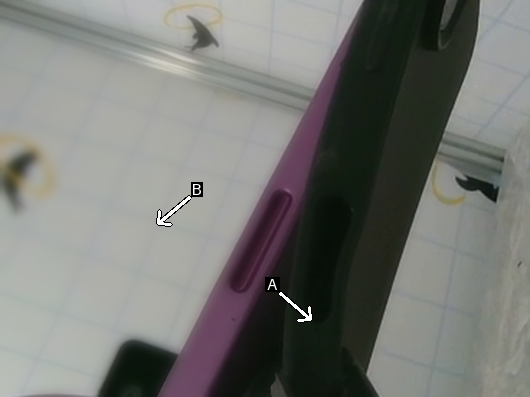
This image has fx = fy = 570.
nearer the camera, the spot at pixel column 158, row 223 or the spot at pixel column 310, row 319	the spot at pixel column 310, row 319
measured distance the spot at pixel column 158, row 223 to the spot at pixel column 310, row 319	76.2cm
